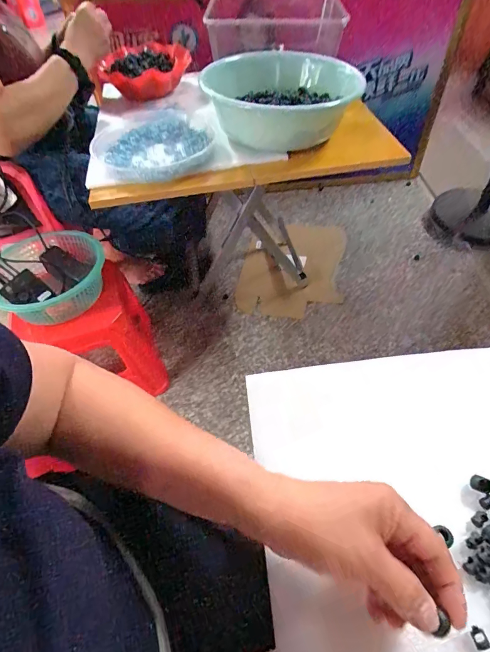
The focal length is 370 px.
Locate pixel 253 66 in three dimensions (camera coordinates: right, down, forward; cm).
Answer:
(1.9, -58.8, 83.5)

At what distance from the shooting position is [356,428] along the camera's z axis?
0.354m

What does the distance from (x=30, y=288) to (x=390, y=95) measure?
1.447 meters

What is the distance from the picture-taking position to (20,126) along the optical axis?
768 millimetres

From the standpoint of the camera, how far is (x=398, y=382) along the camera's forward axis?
36.4 cm

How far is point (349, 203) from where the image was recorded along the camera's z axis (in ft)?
5.187

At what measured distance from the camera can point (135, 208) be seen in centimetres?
90.3

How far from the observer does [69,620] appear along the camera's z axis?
0.263 metres

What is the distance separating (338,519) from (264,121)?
0.678 metres

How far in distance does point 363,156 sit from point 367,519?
91.9 centimetres

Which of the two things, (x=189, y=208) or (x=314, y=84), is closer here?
(x=314, y=84)

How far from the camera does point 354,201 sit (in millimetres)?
1571

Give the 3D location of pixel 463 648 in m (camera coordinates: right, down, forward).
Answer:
(0.147, 0.217, 0.248)

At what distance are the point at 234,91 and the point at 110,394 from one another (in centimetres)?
85.9

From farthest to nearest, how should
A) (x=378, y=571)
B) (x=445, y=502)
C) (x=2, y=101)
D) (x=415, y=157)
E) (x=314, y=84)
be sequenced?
(x=415, y=157), (x=314, y=84), (x=2, y=101), (x=445, y=502), (x=378, y=571)

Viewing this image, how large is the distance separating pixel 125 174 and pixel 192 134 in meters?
0.184

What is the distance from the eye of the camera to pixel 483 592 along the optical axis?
0.265m

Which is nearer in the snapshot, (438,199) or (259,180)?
(259,180)

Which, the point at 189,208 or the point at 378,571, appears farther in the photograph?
the point at 189,208

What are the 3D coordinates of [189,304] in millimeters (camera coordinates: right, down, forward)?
(-179, -70, 1190)

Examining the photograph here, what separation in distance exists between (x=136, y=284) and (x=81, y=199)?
0.352m

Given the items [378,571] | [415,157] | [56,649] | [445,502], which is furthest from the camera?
[415,157]

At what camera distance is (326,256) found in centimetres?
137.8
